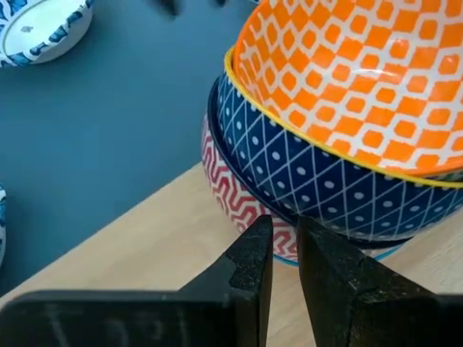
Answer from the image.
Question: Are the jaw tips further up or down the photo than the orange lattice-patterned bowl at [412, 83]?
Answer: The jaw tips are further down in the photo.

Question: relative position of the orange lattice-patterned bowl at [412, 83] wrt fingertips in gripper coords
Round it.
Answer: Move 3 inches right, 2 inches up and 3 inches forward.

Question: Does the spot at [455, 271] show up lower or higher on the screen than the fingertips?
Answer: In the camera image, the spot at [455, 271] appears lower than the fingertips.

